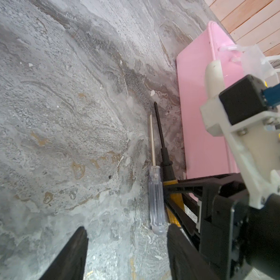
Looking down the gripper's axis, how far ahead of the tips is the yellow screwdriver at column 164, row 155? (Unit: centimetres) Answer: Close to 12.6 centimeters.
How far does the hand have to reach forward to get level with the pink case at column 198, row 97? (Unit: centimetres) Answer: Around 18.0 centimeters to go.
Which side of the fingers is the pink case at column 198, row 97 on, and how far over? (Unit: centimetres) Answer: About 11.2 centimeters to the right.
I'm aiming for the yellow screwdriver at column 164, row 155: left or right from here? Answer: Right.
